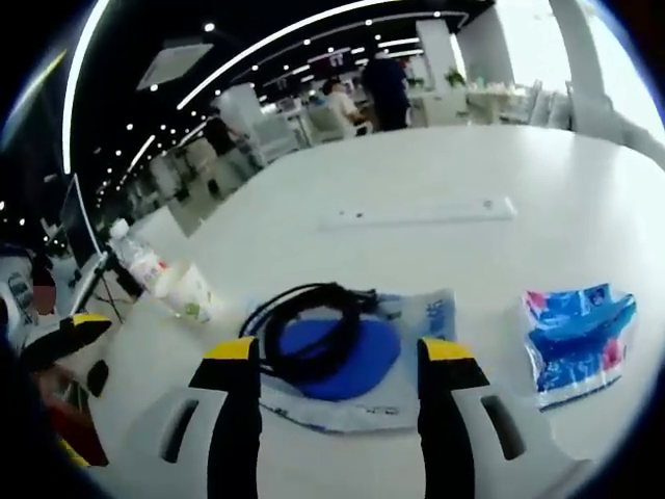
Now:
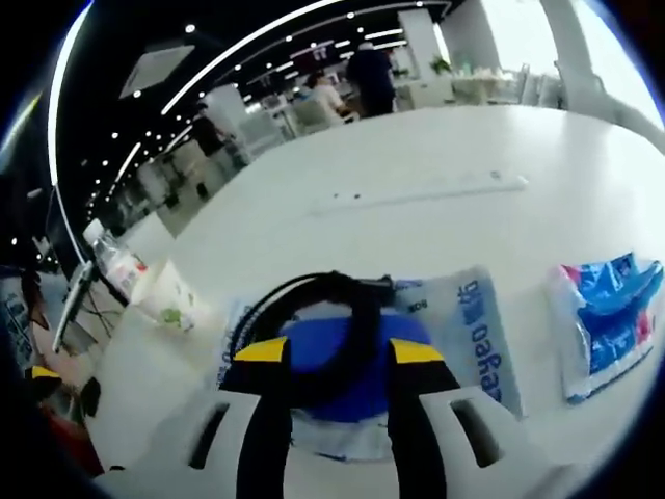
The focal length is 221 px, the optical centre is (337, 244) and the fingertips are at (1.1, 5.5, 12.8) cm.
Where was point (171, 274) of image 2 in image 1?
[195, 275]
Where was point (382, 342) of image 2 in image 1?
[364, 341]
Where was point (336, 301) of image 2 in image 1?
[331, 307]
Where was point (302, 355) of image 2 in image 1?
[296, 347]
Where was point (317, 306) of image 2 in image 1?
[317, 309]
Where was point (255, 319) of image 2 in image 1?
[263, 316]
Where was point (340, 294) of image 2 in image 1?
[337, 301]
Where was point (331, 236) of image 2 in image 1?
[335, 250]
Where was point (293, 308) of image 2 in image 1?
[298, 309]
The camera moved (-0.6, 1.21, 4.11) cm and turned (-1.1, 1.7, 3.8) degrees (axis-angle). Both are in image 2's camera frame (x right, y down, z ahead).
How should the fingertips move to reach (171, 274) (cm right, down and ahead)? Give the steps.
In image 1: (195, 275)
Lens distortion: too large to triangulate
Depth by eye ≈ 17.0 cm
Right of the camera ≈ -16.1 cm
Down from the camera ≈ 2.9 cm
From the fingertips = (right, down, depth) - fingertips = (-16.1, 2.9, 17.0) - (1.1, 5.5, 12.8) = (-17.2, -2.6, 4.2) cm
If I closed now, would that point be between the fingertips? no
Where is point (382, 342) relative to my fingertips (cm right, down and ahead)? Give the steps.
In image 1: (364, 341)
Lens distortion: small
Without the rotation = (364, 341) rotated by (1.1, -1.7, -3.8) degrees = (363, 334)
Disparity in x = 363 - 382 = -19 px
Pixels from centre = 363 - 337 = 26 px
Depth = (focal length × move right - pixels from centre × move ahead) / disparity = (221 × (-0.6) - 26 × 4.11) / (-19) = (-132.6 - 106.86) / (-19) = -239.46 / (-19) = 12.6 cm
Right of the camera ≈ 2.8 cm
Down from the camera ≈ 6.1 cm
From the fingertips = (right, down, depth) - fingertips = (2.8, 6.1, 12.6) - (1.1, 5.5, 12.8) = (1.7, 0.6, -0.2) cm
If I closed now, would that point be between the fingertips? yes
